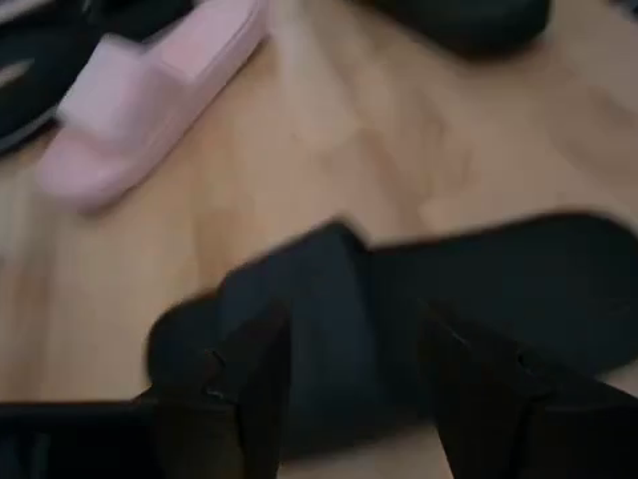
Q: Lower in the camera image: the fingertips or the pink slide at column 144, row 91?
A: The fingertips
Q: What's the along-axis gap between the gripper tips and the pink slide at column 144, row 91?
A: 24.4 cm
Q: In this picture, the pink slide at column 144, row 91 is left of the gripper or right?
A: Left
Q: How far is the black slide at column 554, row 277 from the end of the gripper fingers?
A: 13.8 cm
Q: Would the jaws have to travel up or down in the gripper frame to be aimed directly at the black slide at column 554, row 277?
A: Down
